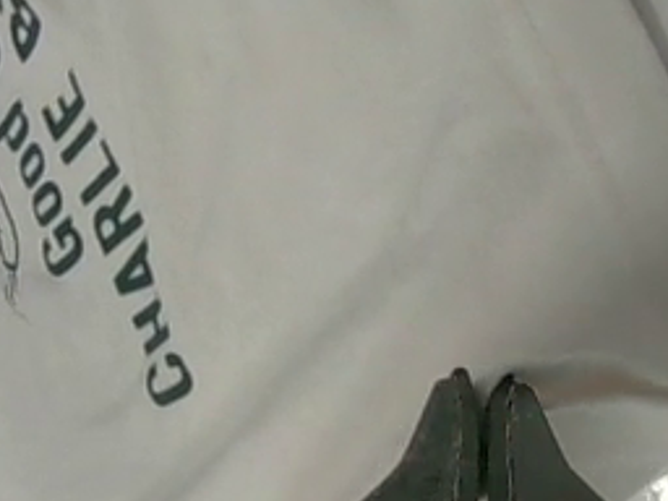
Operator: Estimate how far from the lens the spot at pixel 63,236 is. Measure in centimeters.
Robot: Estimated at 35.6 centimeters.
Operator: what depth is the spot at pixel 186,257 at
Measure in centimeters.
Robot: The spot at pixel 186,257 sits about 30.4 centimeters away.
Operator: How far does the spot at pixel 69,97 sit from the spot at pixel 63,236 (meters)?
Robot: I'd say 0.050 meters.
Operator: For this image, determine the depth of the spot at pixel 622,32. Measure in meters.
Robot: That's 0.177 meters.
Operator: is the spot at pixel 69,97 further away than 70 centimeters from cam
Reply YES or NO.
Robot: NO
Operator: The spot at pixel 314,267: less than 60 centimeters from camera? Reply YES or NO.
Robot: YES
